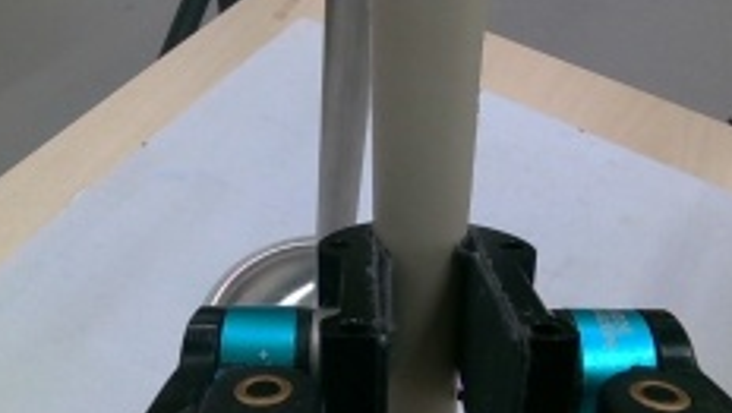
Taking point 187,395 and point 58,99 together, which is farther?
point 58,99

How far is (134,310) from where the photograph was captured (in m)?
0.388

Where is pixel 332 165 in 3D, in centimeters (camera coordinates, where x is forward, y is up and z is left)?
(27.6, 1.6, 1.3)

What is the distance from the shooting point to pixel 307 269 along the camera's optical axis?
0.408 m

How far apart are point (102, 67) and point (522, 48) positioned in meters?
1.156

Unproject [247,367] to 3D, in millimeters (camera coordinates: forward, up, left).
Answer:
(73, -17, 13)

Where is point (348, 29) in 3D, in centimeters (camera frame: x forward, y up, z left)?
(23.7, 6.0, 0.6)

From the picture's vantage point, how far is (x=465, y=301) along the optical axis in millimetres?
99

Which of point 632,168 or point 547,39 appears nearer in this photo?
point 632,168

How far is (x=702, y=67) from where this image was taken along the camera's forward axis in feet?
5.594

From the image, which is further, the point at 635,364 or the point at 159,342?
the point at 159,342

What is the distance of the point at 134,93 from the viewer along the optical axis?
1.772 ft

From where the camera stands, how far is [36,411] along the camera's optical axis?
343 millimetres

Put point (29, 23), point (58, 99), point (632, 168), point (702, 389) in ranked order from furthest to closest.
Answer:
1. point (29, 23)
2. point (58, 99)
3. point (632, 168)
4. point (702, 389)

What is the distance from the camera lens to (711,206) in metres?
0.484

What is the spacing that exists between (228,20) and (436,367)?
21.97 inches

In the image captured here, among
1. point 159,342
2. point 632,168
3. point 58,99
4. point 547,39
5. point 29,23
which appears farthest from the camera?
point 547,39

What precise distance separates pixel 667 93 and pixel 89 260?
59.91 inches

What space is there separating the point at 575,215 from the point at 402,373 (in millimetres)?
387

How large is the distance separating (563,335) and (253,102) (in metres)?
0.464

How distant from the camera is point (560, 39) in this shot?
173.8 centimetres

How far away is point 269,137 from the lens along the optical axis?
0.493m

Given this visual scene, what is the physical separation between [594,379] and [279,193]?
1.284ft
